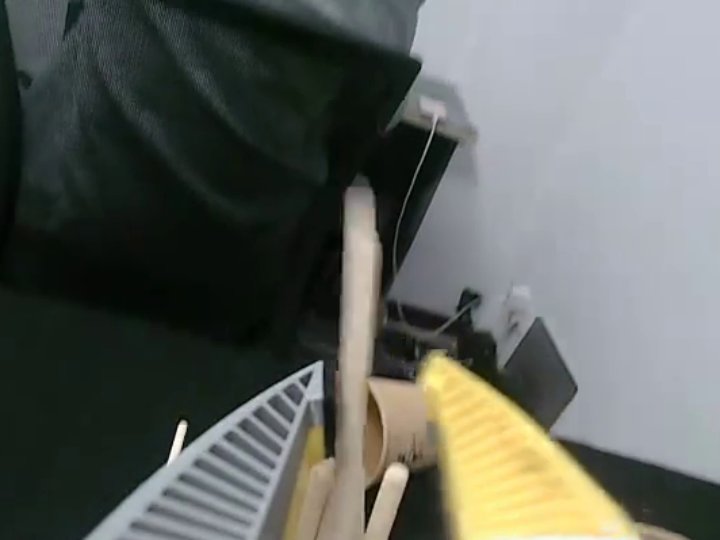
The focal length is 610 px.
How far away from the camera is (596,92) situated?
52.69 inches

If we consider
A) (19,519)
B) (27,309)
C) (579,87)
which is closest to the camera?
(19,519)

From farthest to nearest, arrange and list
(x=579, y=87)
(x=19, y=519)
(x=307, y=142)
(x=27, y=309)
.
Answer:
(x=579, y=87) → (x=307, y=142) → (x=27, y=309) → (x=19, y=519)

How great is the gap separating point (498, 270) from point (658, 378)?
0.65 meters

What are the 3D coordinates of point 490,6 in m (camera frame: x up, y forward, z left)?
(0.608, 1.414, -0.301)

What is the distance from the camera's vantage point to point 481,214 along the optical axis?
1580 millimetres

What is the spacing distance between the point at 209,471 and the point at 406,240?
148.1cm

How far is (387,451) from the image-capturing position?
0.37 metres

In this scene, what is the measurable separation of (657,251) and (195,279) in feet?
2.59

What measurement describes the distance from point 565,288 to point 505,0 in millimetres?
669

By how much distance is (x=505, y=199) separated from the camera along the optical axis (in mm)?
1540

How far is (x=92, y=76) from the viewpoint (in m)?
0.63

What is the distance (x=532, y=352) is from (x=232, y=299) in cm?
80.2

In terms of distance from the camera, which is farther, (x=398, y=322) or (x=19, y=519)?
(x=398, y=322)

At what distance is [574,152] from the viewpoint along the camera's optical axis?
4.516 ft

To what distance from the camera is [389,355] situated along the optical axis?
5.207 feet

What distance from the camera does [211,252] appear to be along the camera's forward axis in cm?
74.7

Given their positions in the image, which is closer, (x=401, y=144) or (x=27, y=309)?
(x=27, y=309)

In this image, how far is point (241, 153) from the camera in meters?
0.68

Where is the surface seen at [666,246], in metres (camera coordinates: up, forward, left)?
(0.040, 1.058, -0.529)

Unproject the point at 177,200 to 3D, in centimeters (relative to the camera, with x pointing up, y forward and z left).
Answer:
(7.7, 68.9, 20.3)

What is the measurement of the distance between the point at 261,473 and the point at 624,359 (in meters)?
1.12

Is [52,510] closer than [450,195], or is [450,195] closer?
[52,510]
